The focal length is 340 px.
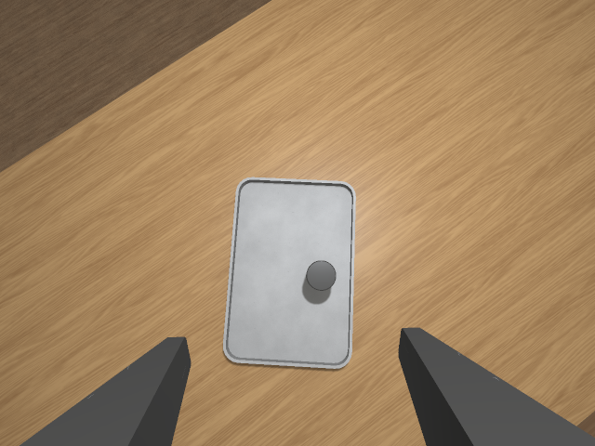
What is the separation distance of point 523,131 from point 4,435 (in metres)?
0.786

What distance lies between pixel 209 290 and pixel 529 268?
419 millimetres

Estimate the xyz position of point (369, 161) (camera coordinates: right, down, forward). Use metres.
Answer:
(0.100, -0.086, 0.471)

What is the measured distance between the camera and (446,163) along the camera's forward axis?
1.535ft

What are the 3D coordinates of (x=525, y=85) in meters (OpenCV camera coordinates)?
(0.326, -0.196, 0.485)

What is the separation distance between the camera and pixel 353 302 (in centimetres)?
43.9

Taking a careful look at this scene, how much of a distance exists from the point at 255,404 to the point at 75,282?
0.935 feet

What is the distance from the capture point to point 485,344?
42.8cm

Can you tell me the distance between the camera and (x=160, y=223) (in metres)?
0.462

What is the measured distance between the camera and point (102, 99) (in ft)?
4.993

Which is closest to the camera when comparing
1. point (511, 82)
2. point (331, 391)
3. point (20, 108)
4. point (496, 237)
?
point (331, 391)

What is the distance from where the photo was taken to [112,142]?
19.00 inches

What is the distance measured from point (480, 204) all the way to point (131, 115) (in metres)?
0.504

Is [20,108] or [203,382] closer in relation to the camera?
[203,382]

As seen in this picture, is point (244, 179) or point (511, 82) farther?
point (511, 82)

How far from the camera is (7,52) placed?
5.155ft

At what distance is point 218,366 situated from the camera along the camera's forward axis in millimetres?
429
